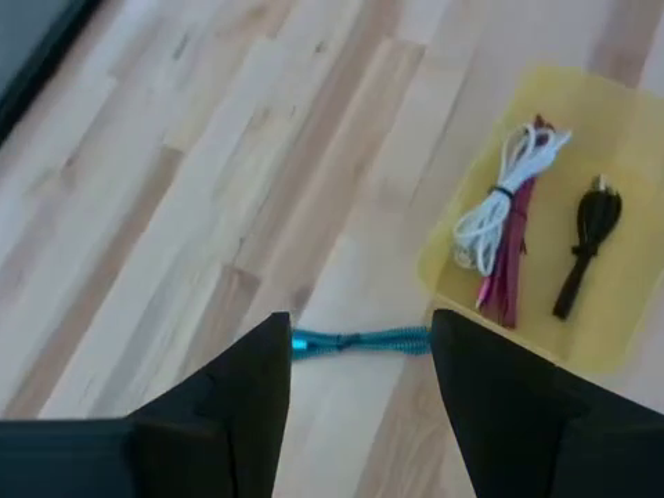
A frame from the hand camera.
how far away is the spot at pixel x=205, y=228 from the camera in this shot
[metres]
Around 0.404 metres.
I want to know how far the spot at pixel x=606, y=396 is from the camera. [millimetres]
Around 64 millimetres.
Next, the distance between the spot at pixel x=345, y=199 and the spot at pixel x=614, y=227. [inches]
Around 8.1 inches.
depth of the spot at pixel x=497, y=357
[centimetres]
Around 7.8 centimetres.
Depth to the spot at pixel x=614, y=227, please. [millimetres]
Around 333 millimetres.
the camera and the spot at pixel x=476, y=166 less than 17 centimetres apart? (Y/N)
N.
